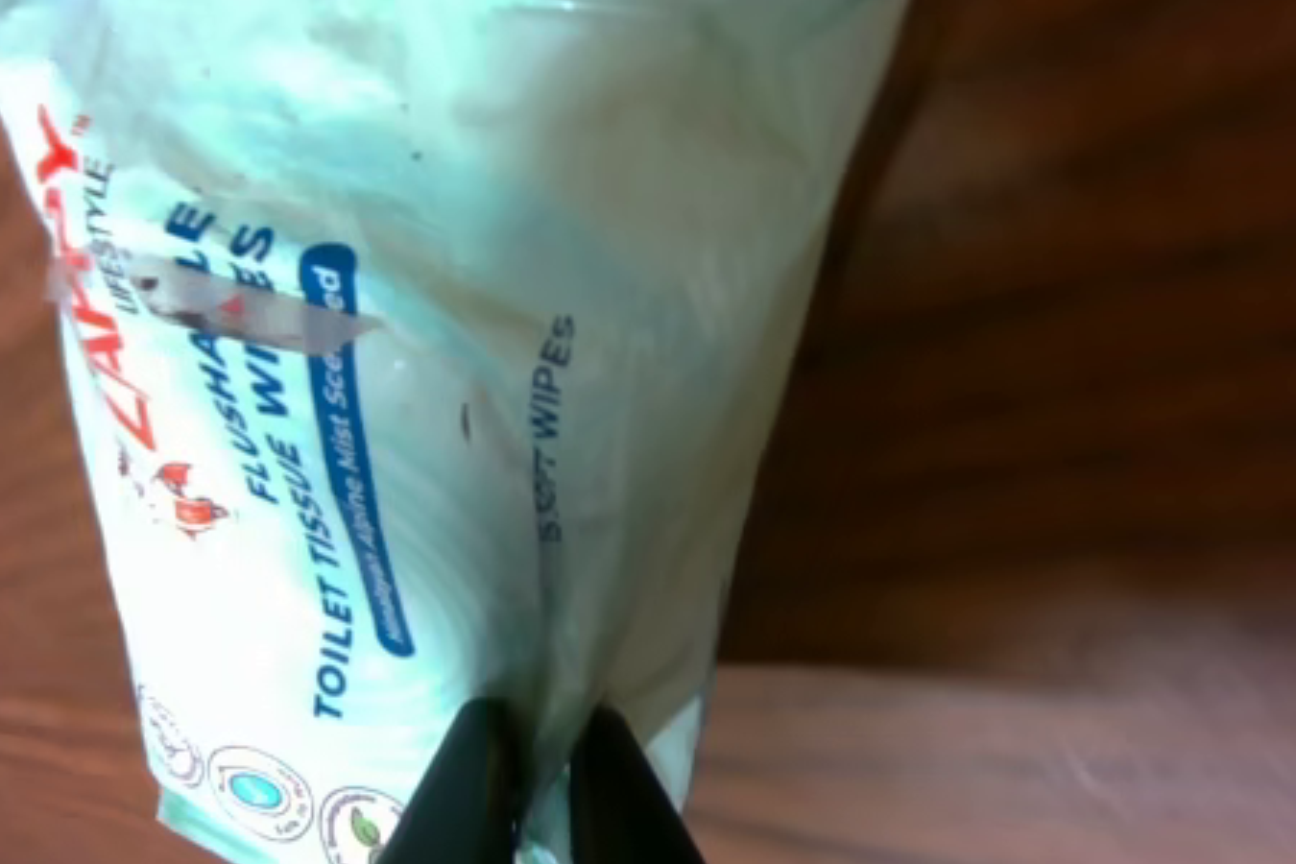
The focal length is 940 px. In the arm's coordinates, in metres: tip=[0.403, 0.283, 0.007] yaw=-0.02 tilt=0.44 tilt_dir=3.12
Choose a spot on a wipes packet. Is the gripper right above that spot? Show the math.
Wipes packet: pixel (436, 136)
Spot straight below the gripper: (631, 657)
Error right in the picture ≈ -0.017 m
Error up in the picture ≈ 0.059 m
Picture right, in the arm's axes = (cos(yaw), sin(yaw)) = (cos(-0.02), sin(-0.02)) = (1.000, -0.020)
Picture up, in the arm's axes = (-sin(yaw), cos(yaw)) = (0.020, 1.000)
Move = error right · picture right + error up · picture up = -0.017 · (1.000, -0.020) + 0.059 · (0.020, 1.000) = (-0.016, 0.059) m
New position = tip + move = (0.403, 0.283) + (-0.016, 0.059) = (0.387, 0.342) m
Length of the move = √((-0.016)² + 0.059²) = 0.061 m
Lined up (within 0.02 m)? 0.061 ≥ 0.02, so no
